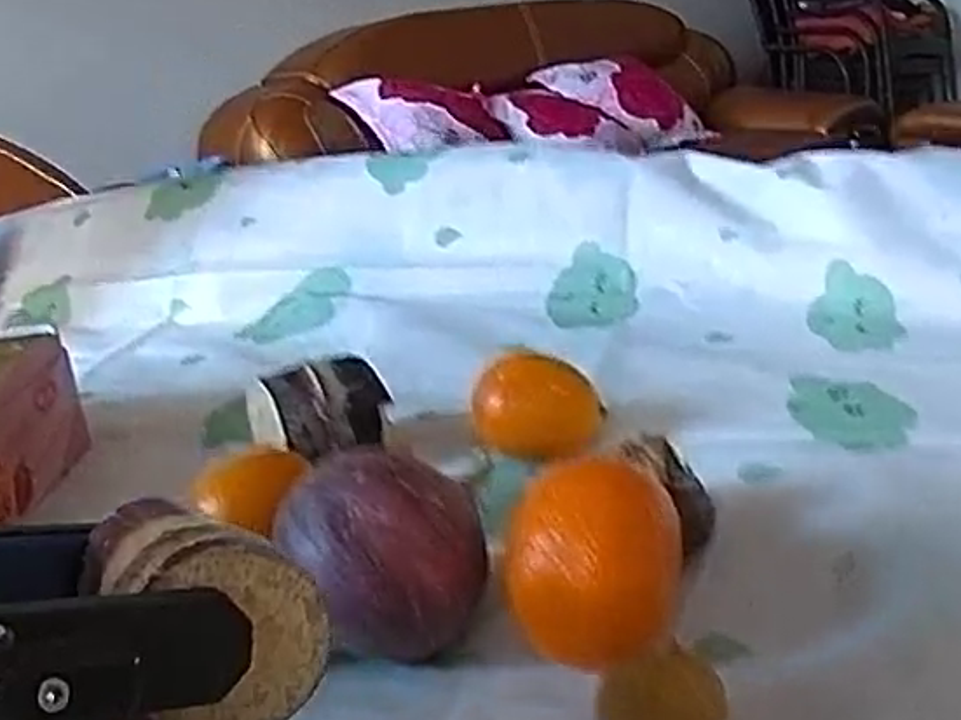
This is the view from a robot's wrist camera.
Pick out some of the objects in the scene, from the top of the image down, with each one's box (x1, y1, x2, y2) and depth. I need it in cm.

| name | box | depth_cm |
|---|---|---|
| pink patterned pillow | [527, 58, 710, 150] | 310.4 |
| pink patterned pillow | [331, 77, 508, 155] | 256.0 |
| pink patterned pillow | [485, 84, 647, 153] | 280.5 |
| orange fruit | [471, 350, 603, 462] | 33.8 |
| orange fruit | [190, 446, 309, 539] | 28.0 |
| purple round fruit | [274, 448, 488, 662] | 23.0 |
| orange fruit | [502, 457, 682, 671] | 22.8 |

